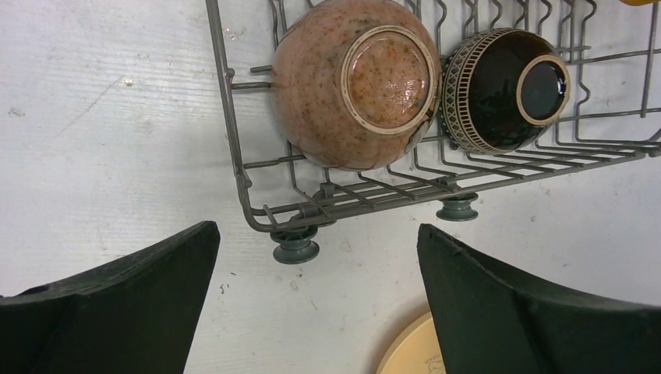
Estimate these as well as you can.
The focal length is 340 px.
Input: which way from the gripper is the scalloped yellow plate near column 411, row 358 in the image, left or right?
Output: Right.
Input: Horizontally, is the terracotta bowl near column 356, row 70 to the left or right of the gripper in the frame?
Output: Right.
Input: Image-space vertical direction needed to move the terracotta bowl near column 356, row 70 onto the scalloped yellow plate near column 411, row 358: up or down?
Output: Down.
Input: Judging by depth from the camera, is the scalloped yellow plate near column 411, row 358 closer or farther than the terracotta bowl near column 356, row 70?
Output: Farther.
